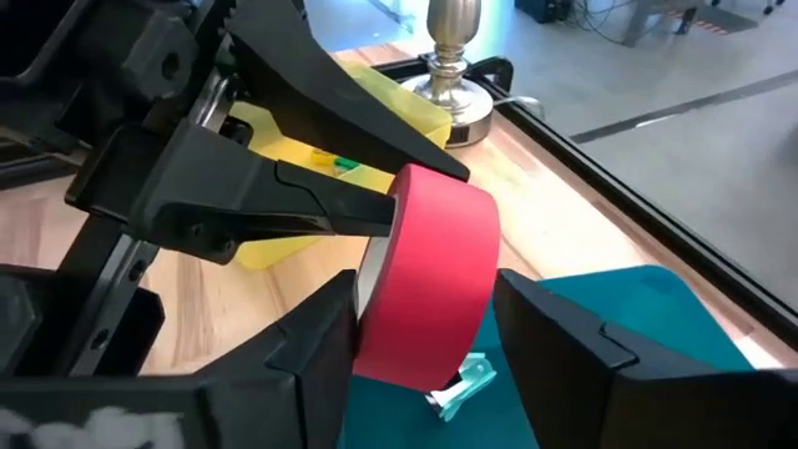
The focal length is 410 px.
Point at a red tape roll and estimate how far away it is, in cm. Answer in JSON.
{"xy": [428, 267], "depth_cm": 9.2}
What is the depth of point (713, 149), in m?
2.01
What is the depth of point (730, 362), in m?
0.24
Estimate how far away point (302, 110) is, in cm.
11.9
